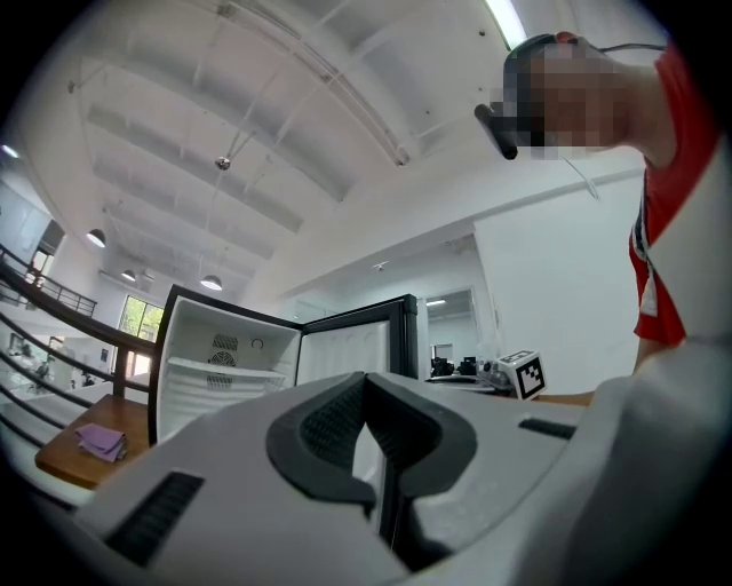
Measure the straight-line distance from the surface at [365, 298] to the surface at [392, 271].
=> 93.0 cm
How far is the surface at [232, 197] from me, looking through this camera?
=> 258.5 cm
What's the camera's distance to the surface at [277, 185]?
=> 255.0 cm
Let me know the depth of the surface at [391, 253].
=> 180.3 cm
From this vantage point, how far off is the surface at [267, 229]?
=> 351.9 cm
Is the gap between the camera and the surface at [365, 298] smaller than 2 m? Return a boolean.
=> False
